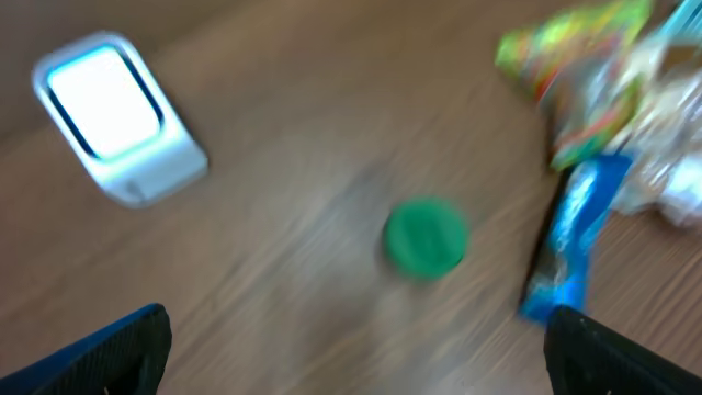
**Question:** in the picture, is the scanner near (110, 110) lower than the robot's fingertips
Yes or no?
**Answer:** No

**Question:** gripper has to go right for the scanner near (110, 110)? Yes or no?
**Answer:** No

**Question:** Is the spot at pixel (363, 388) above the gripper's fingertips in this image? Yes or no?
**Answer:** No

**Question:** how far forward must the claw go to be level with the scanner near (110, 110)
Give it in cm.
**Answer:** 23.8 centimetres

